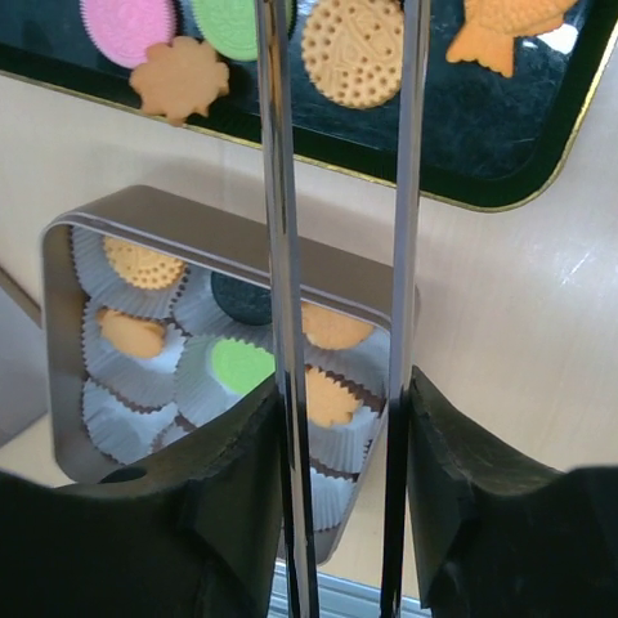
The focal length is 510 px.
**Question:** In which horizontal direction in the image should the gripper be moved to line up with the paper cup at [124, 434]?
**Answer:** left

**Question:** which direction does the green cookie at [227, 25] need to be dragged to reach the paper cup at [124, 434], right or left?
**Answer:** left

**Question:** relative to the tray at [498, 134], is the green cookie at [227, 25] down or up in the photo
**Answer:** up

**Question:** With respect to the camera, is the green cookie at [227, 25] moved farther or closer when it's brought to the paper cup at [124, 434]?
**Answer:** farther

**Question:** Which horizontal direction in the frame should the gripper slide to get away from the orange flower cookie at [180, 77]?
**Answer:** right

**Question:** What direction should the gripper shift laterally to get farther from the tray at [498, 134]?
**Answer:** left

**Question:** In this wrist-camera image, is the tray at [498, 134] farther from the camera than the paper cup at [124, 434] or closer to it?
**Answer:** closer

